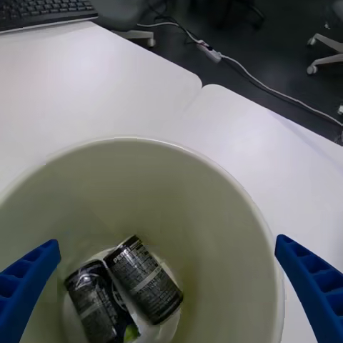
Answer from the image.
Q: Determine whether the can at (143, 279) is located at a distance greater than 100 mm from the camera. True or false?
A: true
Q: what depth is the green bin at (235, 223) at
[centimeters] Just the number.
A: 23.6
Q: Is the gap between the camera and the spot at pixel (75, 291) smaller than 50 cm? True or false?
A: true
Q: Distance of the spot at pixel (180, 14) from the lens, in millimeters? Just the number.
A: 2332
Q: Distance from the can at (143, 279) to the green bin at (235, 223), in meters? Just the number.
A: 0.137
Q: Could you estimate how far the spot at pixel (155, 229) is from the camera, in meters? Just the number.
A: 0.329
